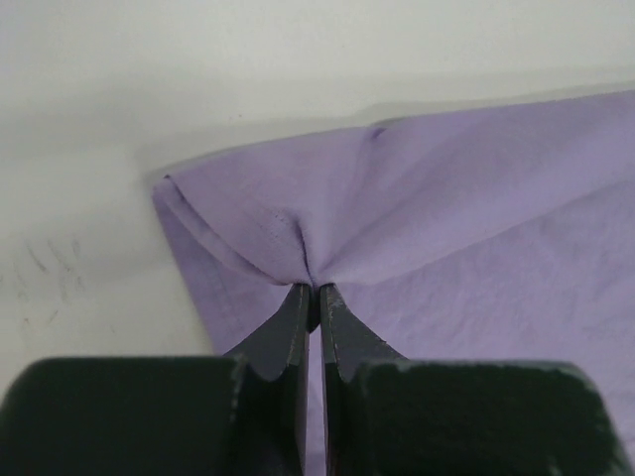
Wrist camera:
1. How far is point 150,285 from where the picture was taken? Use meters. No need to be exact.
0.22 meters
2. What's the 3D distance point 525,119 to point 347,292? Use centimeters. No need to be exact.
17 centimeters
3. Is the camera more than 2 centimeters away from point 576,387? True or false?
true
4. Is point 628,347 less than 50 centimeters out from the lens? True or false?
true
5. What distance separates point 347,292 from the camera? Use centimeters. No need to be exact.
24 centimeters
